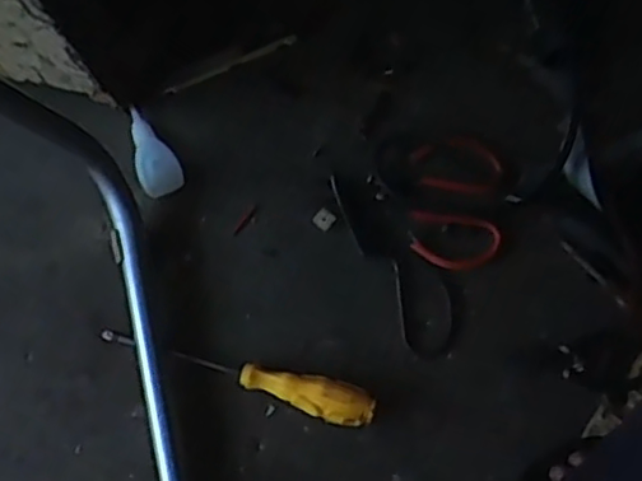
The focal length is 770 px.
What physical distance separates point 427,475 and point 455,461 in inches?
0.99

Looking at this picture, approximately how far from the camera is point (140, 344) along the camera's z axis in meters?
0.607

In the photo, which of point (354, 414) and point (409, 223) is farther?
point (409, 223)

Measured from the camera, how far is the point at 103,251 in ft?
2.094

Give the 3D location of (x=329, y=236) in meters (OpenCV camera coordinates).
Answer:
(0.007, -0.004, 0.651)

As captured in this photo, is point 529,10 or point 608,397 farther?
point 529,10

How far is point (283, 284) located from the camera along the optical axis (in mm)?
644

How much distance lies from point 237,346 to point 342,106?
0.756ft

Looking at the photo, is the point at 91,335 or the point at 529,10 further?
the point at 529,10

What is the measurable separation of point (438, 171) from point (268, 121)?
15.4cm

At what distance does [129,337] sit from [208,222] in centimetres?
11.4

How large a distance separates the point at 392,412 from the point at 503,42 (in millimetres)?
350

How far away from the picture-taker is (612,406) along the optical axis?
62.8cm

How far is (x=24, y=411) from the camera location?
1.986ft

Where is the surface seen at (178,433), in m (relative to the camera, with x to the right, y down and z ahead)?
(-0.109, 0.148, 0.598)

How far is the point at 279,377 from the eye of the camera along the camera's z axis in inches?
23.90

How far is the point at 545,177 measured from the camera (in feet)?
2.182

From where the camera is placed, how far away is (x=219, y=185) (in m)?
0.656

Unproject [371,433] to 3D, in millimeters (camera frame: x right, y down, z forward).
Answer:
(40, 154, 614)

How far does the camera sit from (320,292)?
0.642 meters

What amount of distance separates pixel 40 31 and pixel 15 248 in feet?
0.666
